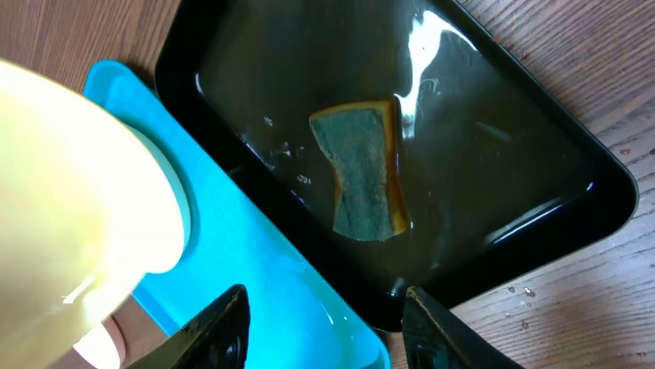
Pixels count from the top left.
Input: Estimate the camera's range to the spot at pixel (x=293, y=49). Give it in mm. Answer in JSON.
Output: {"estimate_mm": 235}
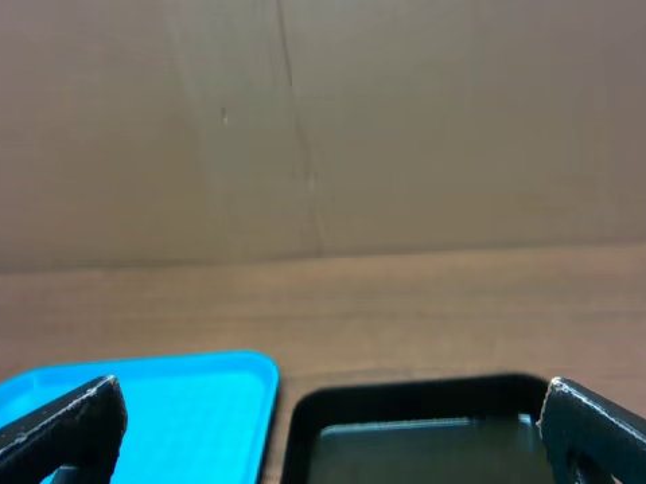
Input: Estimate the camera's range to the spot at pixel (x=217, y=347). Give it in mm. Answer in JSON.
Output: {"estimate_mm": 483}
